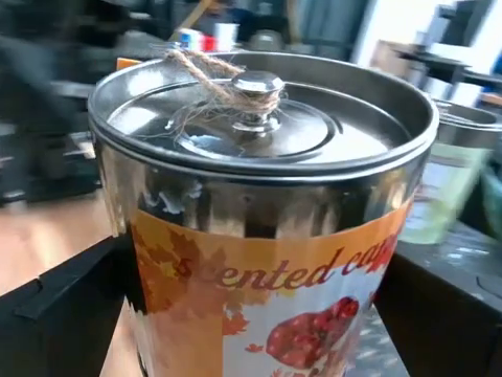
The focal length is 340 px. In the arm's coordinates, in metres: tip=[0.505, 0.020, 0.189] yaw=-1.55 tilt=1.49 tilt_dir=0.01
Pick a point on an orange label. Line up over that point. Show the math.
Orange label: at (271, 254)
Going straight down, the gripper lands at: (251, 246)
Offset right in the image ~ -0.003 m
Offset up in the image ~ -0.040 m
Image right, in the arm's axes = (cos(yaw), sin(yaw)) = (cos(-1.55), sin(-1.55)) = (0.021, -1.000)
Image up, in the arm's axes = (-sin(yaw), cos(yaw)) = (1.000, 0.021)
Move = offset right * image right + offset up * image up = -0.003 * (0.021, -1.000) + (-0.040) * (1.000, 0.021) = (-0.040, 0.002) m
New position = tip + move = (0.505, 0.020) + (-0.040, 0.002) = (0.465, 0.022) m
Length of the move = sqrt((-0.040)**2 + 0.002**2) = 0.040 m
Lined up to begin with (within 0.02 m)? 0.040 >= 0.02, so no
